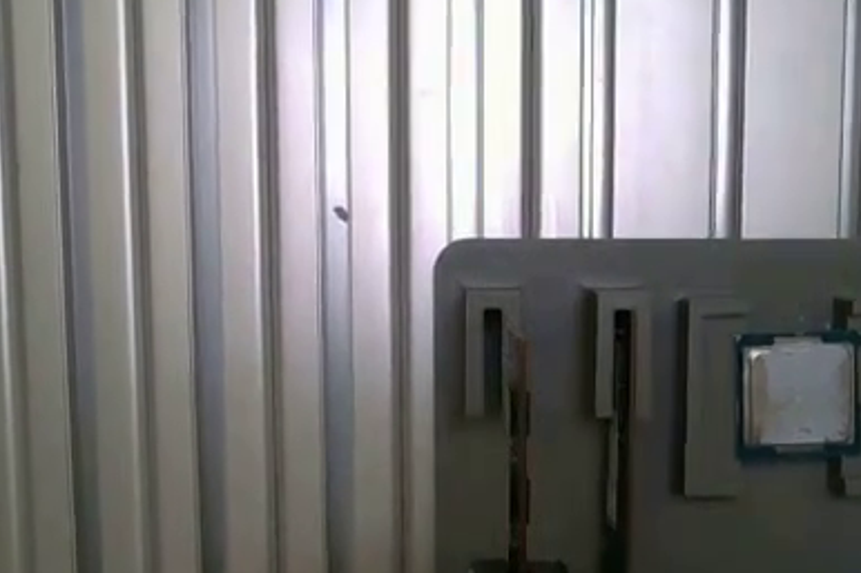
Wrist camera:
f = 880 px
Would turning the camera left reduce the error in centring the square silver processor chip near (799, 380)? Answer: no
To retreat from the grey holder tray near (830, 565), should a gripper at the image's centre head left or right in the picture? Answer: left
